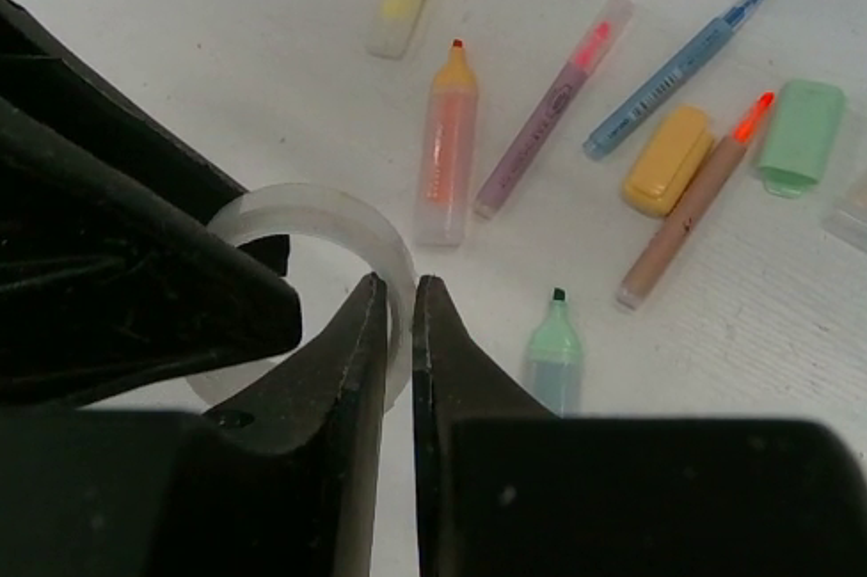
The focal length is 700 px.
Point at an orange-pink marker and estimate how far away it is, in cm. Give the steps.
Pixel: (452, 116)
Edge pixels: (438, 246), (460, 41)
Size in pixels = sqrt((460 - 438)^2 + (246 - 41)^2) = 206 px
Physical size: about 10.3 cm
Distance from the camera = focal length * physical size / size in pixels = 700 * 10.3 / 206 = 35.0 cm
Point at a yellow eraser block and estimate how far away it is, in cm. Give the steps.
Pixel: (668, 162)
Edge pixels: (639, 208), (701, 110)
Size in pixels = sqrt((701 - 639)^2 + (208 - 110)^2) = 116 px
Physical size: about 4.7 cm
Distance from the camera = focal length * physical size / size in pixels = 700 * 4.7 / 116 = 28.4 cm
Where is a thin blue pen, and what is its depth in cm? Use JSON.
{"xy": [715, 36], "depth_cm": 29.9}
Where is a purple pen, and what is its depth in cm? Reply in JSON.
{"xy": [613, 18], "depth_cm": 32.1}
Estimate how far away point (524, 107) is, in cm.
33.3
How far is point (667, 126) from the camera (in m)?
0.29
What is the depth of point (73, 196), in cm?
10.6
